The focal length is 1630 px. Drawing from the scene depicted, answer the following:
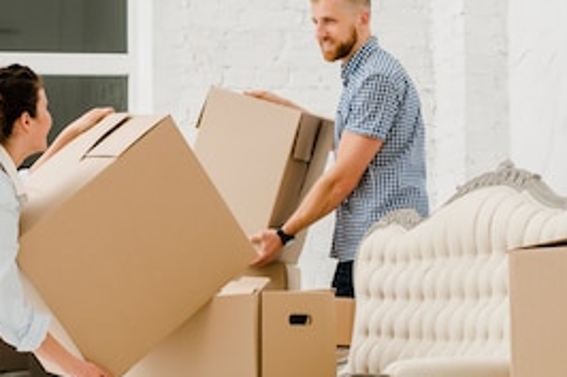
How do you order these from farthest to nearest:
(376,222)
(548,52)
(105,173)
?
(548,52) → (376,222) → (105,173)

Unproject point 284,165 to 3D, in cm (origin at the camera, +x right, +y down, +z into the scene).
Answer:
(0, -6, 442)

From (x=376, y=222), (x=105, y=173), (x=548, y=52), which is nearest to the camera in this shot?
(x=105, y=173)

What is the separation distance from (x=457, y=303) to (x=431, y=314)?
95mm

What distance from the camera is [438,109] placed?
6.20 m

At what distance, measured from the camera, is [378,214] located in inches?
176

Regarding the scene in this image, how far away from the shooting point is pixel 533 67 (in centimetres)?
569

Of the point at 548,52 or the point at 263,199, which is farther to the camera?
the point at 548,52

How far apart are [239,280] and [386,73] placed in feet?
2.29

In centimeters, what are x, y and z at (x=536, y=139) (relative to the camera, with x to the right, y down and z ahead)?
(86, -16, 563)

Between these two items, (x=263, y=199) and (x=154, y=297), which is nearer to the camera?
(x=154, y=297)

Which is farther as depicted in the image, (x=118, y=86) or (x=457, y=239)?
(x=118, y=86)

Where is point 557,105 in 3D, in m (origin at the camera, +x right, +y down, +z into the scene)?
(0.90, -0.27, 5.44)

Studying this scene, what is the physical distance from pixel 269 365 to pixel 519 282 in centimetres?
99

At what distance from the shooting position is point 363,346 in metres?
4.16

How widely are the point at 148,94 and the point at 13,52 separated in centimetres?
53

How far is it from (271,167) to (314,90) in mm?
1713

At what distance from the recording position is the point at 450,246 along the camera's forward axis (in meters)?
3.89

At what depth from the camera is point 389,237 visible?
416 cm

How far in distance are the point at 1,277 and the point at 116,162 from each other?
39 centimetres

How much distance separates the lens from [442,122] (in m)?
6.17

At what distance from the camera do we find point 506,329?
141 inches

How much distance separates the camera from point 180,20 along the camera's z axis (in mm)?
6063
